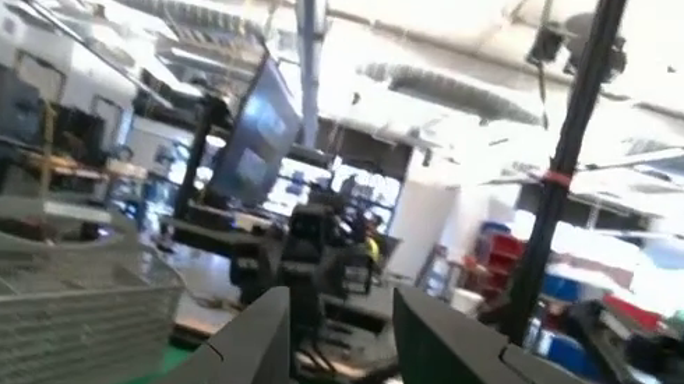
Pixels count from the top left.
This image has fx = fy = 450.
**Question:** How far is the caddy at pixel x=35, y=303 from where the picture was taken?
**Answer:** 0.417m.

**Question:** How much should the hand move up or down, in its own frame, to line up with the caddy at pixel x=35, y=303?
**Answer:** Down 0.151m.

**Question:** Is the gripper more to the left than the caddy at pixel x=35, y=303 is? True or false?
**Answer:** False.

